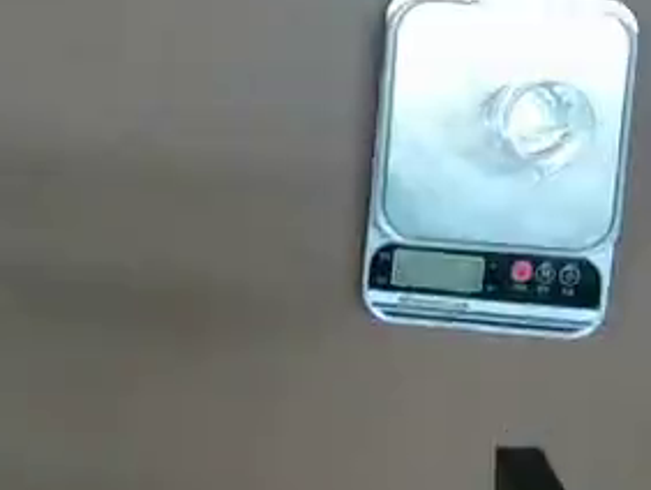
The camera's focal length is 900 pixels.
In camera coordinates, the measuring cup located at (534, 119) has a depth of 51.9 centimeters.
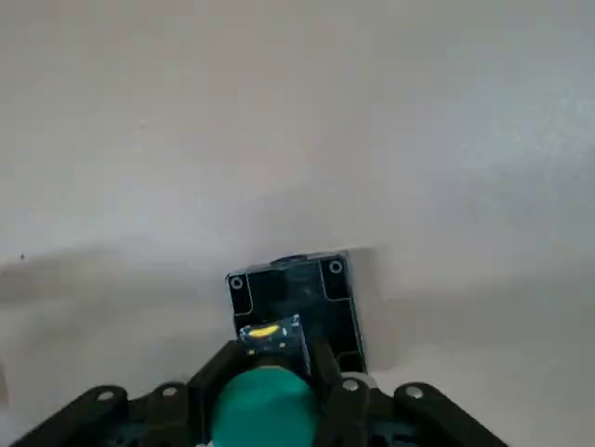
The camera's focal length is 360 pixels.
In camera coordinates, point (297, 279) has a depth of 20.0 centimeters.
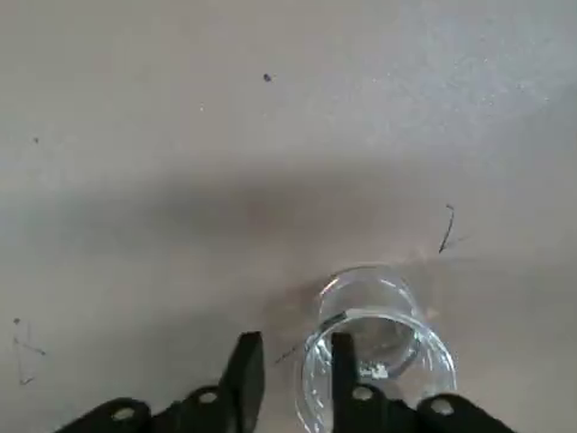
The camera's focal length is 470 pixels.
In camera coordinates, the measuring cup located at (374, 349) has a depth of 19.5 centimeters.
